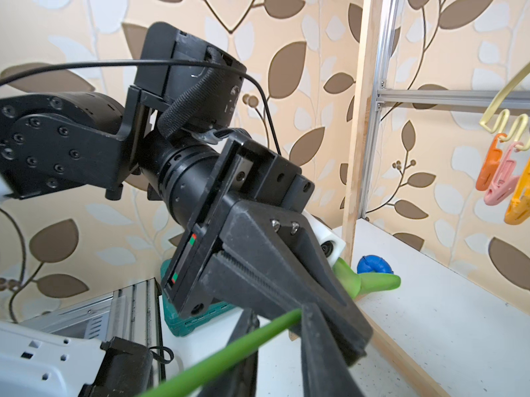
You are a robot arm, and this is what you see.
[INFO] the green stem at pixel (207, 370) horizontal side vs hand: left
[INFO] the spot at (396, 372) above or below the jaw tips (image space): below
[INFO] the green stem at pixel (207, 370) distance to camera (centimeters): 6
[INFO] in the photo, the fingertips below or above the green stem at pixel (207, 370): above
